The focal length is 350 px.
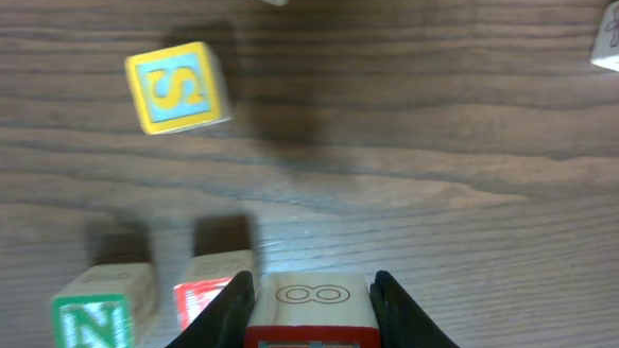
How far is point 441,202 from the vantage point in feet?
0.584

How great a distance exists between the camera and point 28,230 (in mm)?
161

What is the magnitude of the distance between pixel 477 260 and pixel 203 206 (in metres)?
0.146

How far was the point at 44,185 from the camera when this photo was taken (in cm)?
15.8

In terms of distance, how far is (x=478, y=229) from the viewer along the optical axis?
0.598 ft

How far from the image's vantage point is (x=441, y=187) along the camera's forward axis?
177 mm

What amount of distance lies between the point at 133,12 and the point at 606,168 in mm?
250

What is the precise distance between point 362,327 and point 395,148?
0.114 m

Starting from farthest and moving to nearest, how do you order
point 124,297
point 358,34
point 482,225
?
point 482,225 > point 358,34 > point 124,297

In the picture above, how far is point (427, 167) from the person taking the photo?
0.175m

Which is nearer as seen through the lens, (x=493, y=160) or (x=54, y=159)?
(x=54, y=159)

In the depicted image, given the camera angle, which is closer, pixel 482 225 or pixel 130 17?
pixel 130 17

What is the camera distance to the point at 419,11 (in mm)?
163

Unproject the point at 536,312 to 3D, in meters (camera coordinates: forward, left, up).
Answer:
(0.193, -0.127, -0.078)

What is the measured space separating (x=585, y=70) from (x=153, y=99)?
20.7cm

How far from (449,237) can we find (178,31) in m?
0.167

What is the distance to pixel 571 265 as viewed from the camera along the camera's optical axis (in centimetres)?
19.1

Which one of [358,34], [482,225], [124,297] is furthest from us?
[482,225]

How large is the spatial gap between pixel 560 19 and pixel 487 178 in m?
0.086

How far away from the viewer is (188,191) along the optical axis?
0.542 feet

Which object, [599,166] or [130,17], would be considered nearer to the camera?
[130,17]

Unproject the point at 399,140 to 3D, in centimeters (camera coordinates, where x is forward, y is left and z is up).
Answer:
(17.1, -4.5, 1.7)

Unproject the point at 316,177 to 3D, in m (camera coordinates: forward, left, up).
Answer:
(0.170, -0.004, -0.002)
